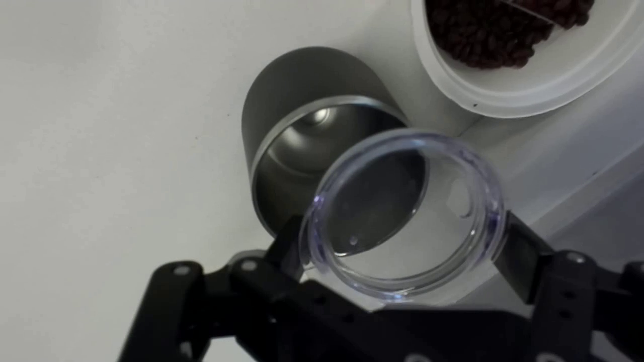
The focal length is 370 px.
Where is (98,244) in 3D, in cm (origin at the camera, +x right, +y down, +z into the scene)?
(-17.6, 4.8, 28.9)

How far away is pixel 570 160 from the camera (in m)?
0.228

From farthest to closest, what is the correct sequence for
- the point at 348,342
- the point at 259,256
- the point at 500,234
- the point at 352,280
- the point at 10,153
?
the point at 10,153 → the point at 352,280 → the point at 500,234 → the point at 259,256 → the point at 348,342

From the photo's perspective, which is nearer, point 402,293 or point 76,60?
point 402,293

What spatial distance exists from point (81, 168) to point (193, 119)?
85mm

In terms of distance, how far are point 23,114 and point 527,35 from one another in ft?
1.073

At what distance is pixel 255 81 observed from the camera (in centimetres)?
23.6

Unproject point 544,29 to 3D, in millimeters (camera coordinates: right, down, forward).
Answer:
(146, -102, 245)

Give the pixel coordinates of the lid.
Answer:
(404, 215)

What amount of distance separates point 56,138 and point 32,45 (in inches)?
2.30

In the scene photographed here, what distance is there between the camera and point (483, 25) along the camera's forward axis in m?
0.238

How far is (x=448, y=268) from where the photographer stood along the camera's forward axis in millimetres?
171

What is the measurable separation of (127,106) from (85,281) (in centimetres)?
16.2

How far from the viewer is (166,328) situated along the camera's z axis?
8.6 cm

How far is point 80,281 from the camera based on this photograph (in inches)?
11.99

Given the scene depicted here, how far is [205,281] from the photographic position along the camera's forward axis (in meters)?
0.106

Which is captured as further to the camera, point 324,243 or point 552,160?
point 552,160

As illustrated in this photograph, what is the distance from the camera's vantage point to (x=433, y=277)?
0.565 ft
